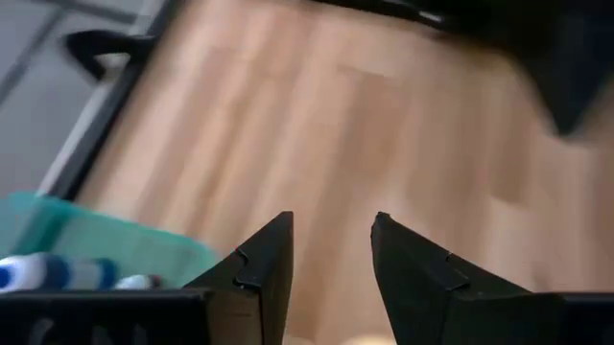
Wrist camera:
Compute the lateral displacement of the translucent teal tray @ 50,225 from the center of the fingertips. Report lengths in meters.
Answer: 0.266 m left
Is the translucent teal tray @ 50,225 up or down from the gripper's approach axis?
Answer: down
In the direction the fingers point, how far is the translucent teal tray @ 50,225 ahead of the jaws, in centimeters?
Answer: approx. 17.0 cm
